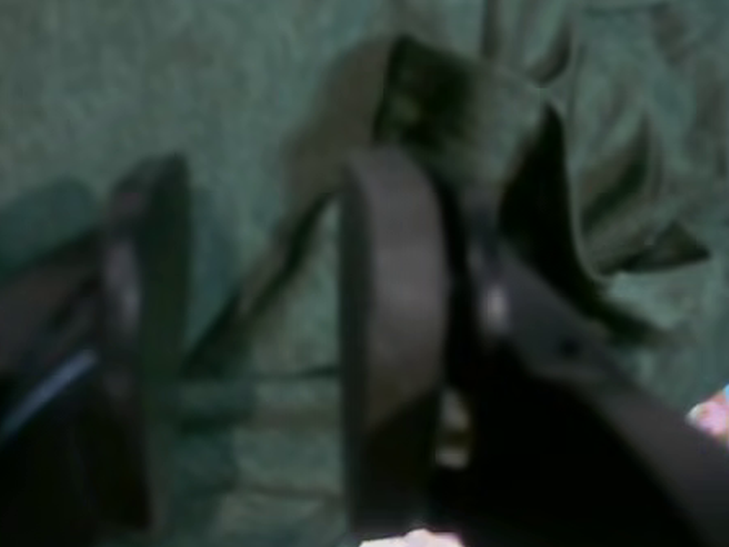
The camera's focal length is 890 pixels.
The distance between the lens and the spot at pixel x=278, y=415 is 183 mm.
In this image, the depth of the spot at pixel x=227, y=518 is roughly 181 mm.
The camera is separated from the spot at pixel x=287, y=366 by 182 mm.
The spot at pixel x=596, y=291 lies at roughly 220 mm from the camera.
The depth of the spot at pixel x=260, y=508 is 184 mm.
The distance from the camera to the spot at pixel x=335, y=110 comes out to 180 mm.
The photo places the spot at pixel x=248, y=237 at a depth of 175 mm.
